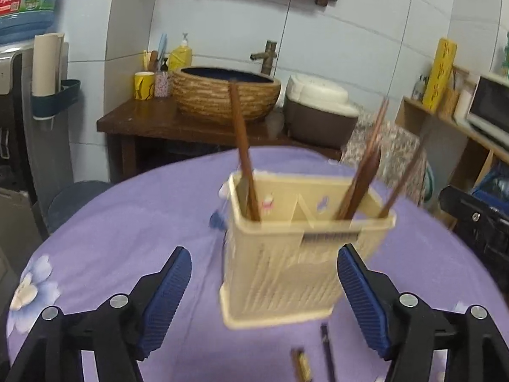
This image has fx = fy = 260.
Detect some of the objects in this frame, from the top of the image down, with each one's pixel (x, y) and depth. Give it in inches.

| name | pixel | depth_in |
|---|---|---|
| yellow soap bottle | [181, 56] | 37.7 |
| yellow cup | [143, 89] | 35.6 |
| woven basin | [201, 92] | 28.3 |
| brown rice cooker | [319, 112] | 27.8 |
| chopstick | [343, 212] | 10.4 |
| cream plastic utensil holder | [280, 269] | 8.1 |

